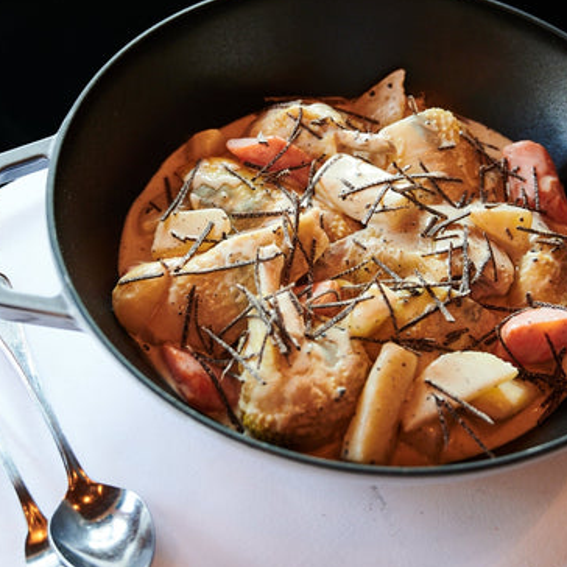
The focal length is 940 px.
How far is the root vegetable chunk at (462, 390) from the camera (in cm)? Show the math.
Opposite edges: (405, 410), (517, 373)
True size ≈ 6.1 cm
Size in pixels = √((517 - 405)² + (410 - 373)²) = 118 px
Distance = focal length × true size / size in pixels = 940 × 6.1 / 118 = 48.6 cm
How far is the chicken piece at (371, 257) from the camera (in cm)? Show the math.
Opposite edges: (313, 271), (446, 266)
True size ≈ 7.6 cm
Size in pixels = √((446 - 313)² + (271 - 266)²) = 133 px
Distance = focal length × true size / size in pixels = 940 × 7.6 / 133 = 53.7 cm
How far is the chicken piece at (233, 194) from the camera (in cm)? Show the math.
Opposite edges: (197, 165), (292, 210)
True size ≈ 6.4 cm
Size in pixels = √((292 - 197)² + (210 - 165)²) = 105 px
Distance = focal length × true size / size in pixels = 940 × 6.4 / 105 = 57.3 cm
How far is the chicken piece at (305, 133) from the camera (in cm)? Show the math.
Opposite edges: (253, 122), (337, 151)
True size ≈ 5.7 cm
Size in pixels = √((337 - 253)² + (151 - 122)²) = 89 px
Distance = focal length × true size / size in pixels = 940 × 5.7 / 89 = 60.2 cm
